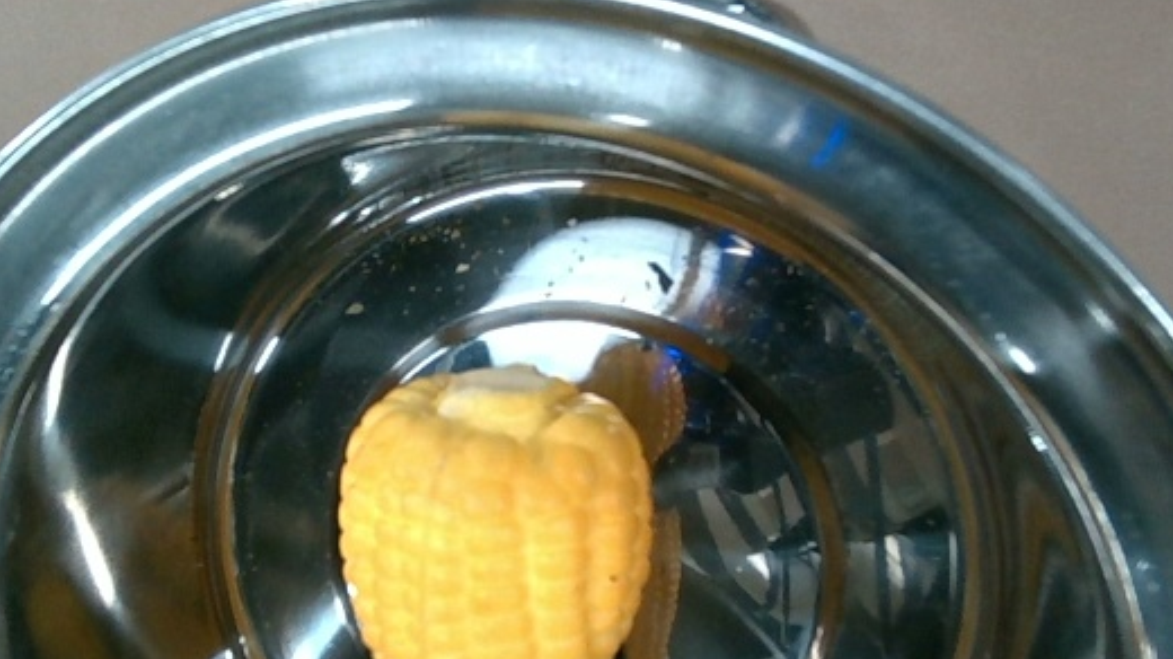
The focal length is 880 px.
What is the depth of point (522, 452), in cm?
12.4
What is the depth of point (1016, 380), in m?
0.123
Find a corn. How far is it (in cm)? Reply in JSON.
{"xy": [492, 484], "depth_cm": 12.1}
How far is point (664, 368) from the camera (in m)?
0.199
